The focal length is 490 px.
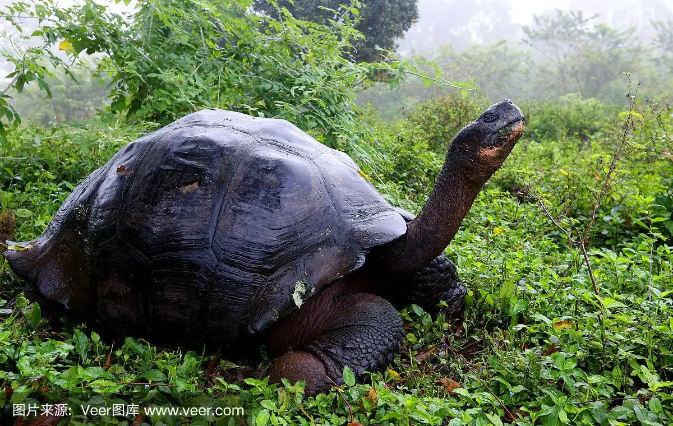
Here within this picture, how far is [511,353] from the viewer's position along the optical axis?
2.24 metres

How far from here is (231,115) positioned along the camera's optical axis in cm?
302

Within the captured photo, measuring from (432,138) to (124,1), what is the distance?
4.99 m

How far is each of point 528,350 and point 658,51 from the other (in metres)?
52.3

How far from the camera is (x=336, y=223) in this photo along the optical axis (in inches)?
94.7

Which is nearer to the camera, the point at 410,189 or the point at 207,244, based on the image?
the point at 207,244

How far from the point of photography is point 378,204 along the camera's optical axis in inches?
105

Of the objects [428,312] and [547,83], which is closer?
[428,312]

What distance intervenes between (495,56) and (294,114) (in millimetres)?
34874

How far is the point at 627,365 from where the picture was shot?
207cm

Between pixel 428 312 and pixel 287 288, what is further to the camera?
pixel 428 312

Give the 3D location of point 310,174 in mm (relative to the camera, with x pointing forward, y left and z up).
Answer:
(2488, 129, 194)

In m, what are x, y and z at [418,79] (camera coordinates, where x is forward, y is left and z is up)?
(28.17, -4.65, 7.60)

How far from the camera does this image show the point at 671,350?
2.11 meters

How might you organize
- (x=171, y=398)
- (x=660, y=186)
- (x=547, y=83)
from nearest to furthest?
1. (x=171, y=398)
2. (x=660, y=186)
3. (x=547, y=83)

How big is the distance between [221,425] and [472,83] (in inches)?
166

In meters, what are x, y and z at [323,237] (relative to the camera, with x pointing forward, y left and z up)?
(2.35, 0.06, -0.12)

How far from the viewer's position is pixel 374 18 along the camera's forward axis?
15266 millimetres

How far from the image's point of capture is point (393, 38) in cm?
1645

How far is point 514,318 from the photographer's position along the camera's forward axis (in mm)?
2639

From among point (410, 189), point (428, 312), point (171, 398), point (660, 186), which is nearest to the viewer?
point (171, 398)

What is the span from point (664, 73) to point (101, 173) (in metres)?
44.0

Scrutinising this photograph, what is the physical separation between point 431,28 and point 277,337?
7713 cm
